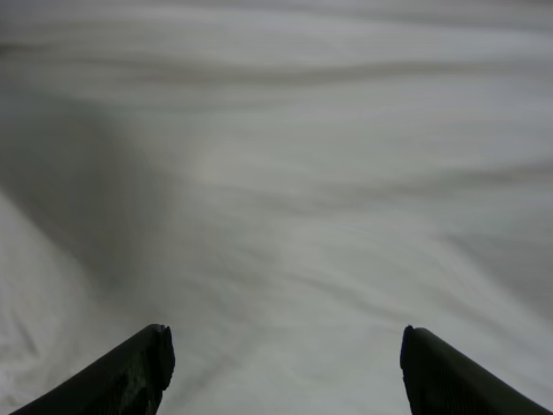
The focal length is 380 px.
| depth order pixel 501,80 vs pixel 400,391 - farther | Pixel 400,391 |
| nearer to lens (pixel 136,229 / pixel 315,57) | Pixel 315,57 |
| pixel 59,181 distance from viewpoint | 25 centimetres |
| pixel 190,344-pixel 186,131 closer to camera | Pixel 186,131 |
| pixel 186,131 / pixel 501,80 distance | 16 centimetres |
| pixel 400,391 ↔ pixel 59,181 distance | 25 centimetres |
